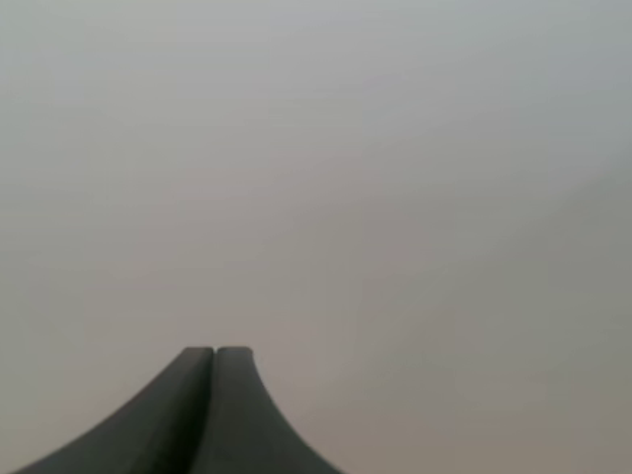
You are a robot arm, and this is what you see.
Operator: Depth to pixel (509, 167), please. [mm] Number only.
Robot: 492
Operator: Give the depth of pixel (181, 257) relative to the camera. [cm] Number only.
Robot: 47.7
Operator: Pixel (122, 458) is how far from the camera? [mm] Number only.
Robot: 69
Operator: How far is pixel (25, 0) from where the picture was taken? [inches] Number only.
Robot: 15.7
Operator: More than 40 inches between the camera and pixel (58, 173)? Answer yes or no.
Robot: no
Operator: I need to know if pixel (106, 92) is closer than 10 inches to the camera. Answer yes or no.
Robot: no
